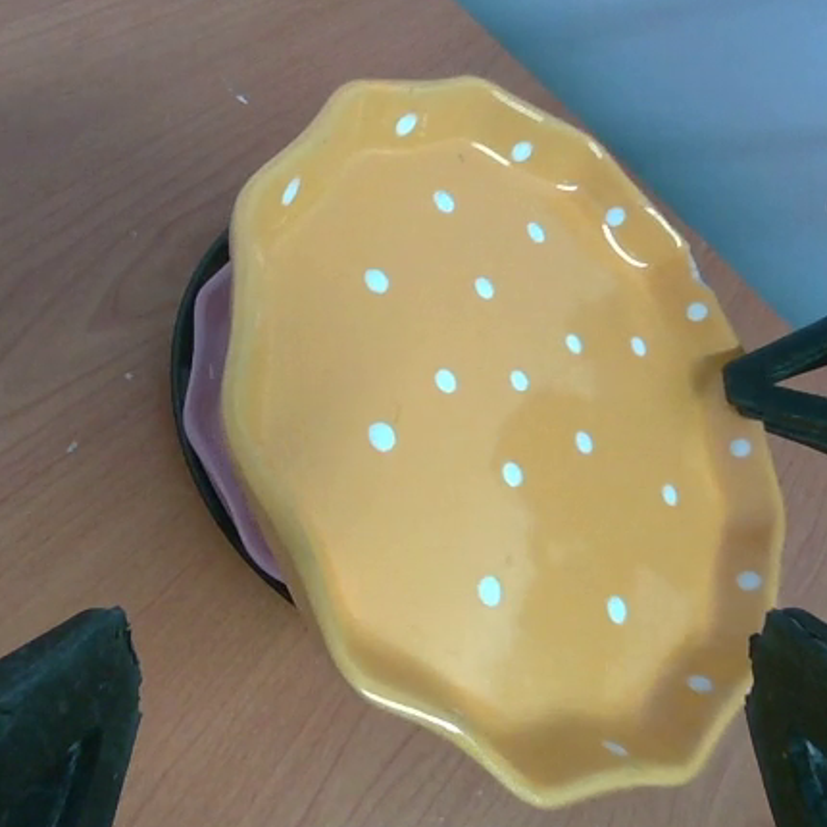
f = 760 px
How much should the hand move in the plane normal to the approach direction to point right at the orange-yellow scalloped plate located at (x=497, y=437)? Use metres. right by 0.015 m / down by 0.030 m
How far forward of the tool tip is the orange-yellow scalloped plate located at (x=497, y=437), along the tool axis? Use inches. 4.4 in
